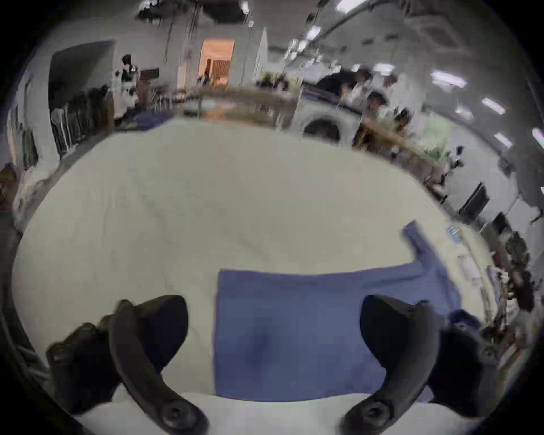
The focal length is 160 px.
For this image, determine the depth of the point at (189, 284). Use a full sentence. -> Seen from the camera, the point at (189, 284) lies at a depth of 7.5 in.
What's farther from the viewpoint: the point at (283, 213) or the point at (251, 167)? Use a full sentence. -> Measured from the camera, the farther of the point at (283, 213) and the point at (251, 167) is the point at (251, 167).
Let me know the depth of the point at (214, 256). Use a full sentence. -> The camera's distance to the point at (214, 256) comes out to 9.0 in.
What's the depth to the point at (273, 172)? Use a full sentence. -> The range from the camera to the point at (273, 172) is 16.7 in.
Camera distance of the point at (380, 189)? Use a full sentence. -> The camera's distance to the point at (380, 189) comes out to 21.0 in.
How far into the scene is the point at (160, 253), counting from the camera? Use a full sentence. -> Measured from the camera, the point at (160, 253) is 8.1 in away.
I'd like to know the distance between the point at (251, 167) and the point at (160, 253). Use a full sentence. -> The distance of the point at (251, 167) from the point at (160, 253) is about 12.0 in.
